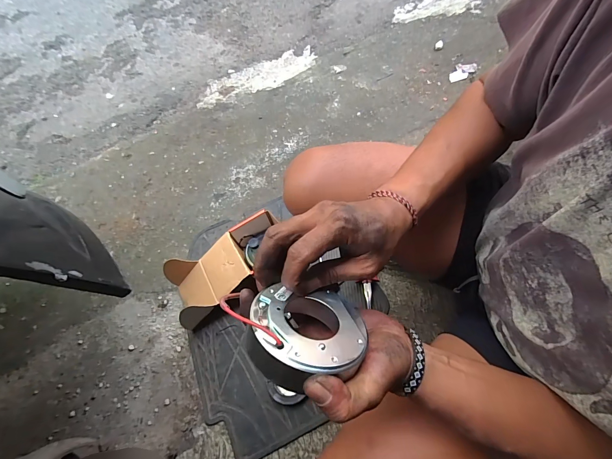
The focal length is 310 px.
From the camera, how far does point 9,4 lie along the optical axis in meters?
1.59

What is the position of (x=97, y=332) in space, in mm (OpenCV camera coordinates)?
(-526, 261, 774)

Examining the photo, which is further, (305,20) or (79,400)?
(305,20)

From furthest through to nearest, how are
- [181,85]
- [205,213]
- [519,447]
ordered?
[181,85] > [205,213] > [519,447]

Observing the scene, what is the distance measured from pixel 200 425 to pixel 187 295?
29.1 cm

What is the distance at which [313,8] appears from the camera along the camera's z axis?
1.42 m

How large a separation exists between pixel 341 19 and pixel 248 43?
0.42 meters

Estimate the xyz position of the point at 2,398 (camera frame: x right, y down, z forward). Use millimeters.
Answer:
(-713, 397, 723)

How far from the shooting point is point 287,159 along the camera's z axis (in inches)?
39.68

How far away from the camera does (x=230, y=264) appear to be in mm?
729

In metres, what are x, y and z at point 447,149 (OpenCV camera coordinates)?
(0.158, -0.089, 0.342)

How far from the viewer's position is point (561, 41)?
0.782 ft

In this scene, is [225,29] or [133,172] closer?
[133,172]

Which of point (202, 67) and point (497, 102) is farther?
point (202, 67)

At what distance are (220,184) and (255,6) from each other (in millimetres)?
1021

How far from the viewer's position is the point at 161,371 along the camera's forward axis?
0.73 metres

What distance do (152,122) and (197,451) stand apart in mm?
1074

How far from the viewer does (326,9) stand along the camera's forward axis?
1.42 metres

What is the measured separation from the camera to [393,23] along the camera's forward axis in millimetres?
1334

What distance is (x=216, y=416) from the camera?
671mm

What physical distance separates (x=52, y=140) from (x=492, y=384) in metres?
1.51

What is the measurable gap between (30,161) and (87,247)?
915 mm

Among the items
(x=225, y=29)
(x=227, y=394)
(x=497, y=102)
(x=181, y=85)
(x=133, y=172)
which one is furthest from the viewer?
(x=225, y=29)
